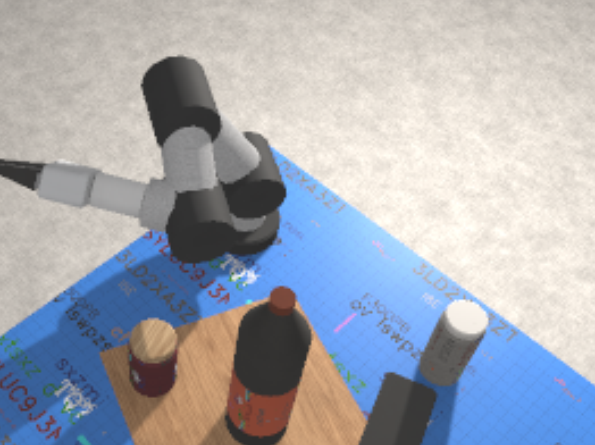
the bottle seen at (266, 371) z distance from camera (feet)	3.4
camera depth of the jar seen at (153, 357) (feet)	3.7
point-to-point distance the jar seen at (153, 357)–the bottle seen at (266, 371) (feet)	0.6
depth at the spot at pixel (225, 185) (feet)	4.3
